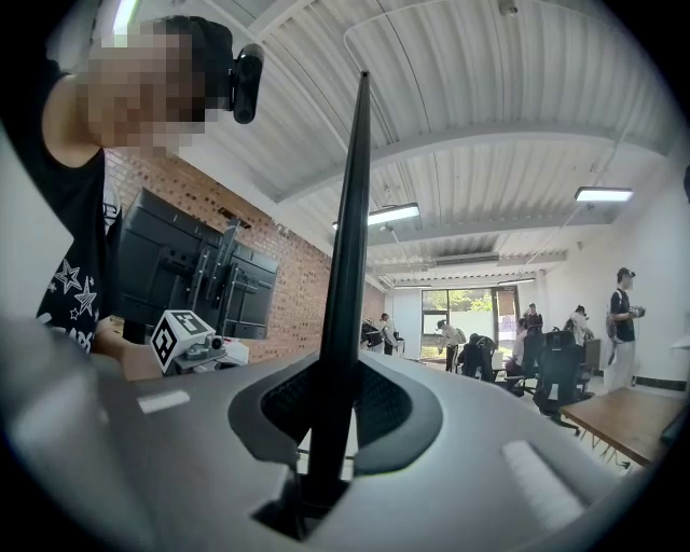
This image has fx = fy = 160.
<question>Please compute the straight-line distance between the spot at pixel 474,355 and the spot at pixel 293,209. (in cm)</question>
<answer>317.1 cm</answer>
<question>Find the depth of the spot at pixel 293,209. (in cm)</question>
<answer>228.3 cm</answer>
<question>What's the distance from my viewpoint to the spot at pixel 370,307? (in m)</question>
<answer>4.218 m</answer>
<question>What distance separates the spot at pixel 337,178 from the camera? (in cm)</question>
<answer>155.9 cm</answer>
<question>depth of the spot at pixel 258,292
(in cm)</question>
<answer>114.4 cm</answer>
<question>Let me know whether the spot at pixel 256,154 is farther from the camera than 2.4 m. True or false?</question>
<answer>False</answer>
